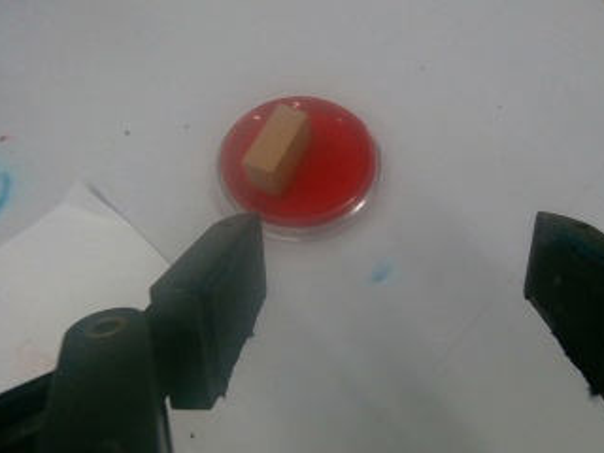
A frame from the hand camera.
Q1. Is the arm less likely to bump nearby things while moving the small tan block located at (276, 151) than while moving the round red dish located at (327, 195)?
A1. Yes

Q2. With a close-up lens at one fixed working distance, which of the small tan block located at (276, 151) or the round red dish located at (327, 195) would take less scanning to image completely?
A2. The small tan block

